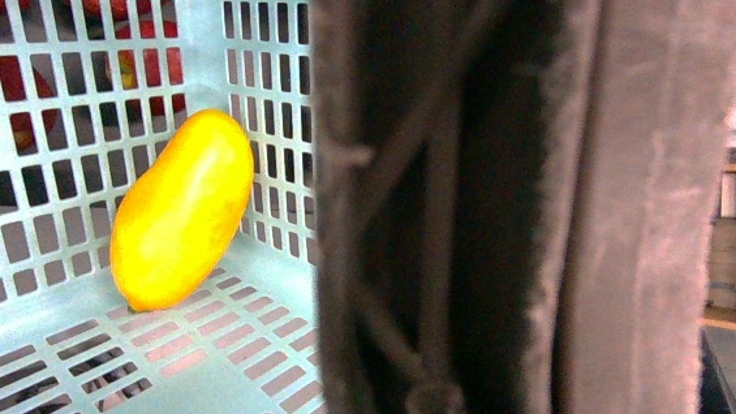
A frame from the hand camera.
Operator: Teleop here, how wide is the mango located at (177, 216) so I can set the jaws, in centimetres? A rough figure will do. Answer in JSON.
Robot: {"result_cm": 6}
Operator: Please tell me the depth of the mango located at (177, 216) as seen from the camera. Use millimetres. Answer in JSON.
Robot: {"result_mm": 277}
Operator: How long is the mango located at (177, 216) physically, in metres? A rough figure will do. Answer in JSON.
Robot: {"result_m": 0.11}
